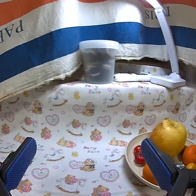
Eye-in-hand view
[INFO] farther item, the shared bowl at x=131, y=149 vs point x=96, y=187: shared bowl at x=131, y=149
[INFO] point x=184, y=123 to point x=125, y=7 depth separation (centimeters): 5.7
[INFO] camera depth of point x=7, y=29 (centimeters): 20.5
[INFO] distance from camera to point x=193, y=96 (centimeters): 32.9
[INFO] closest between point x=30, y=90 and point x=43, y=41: point x=43, y=41
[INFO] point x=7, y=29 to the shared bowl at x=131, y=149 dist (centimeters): 40.8
